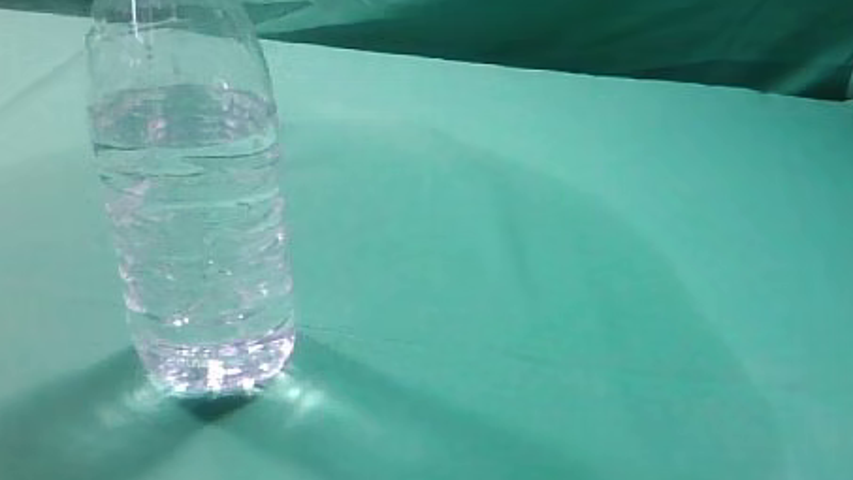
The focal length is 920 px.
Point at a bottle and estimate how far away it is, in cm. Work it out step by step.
Pixel: (181, 108)
Endpoints: (100, 177), (277, 161)
Apparent span = √((277 - 100)² + (177 - 161)²) = 178 px
Real span ≈ 5.5 cm
Distance = focal length · real span / apparent span = 920 · 5.5 / 178 = 28.4 cm
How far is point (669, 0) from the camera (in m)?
0.662
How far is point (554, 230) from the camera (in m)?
0.476
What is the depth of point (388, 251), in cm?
45.0
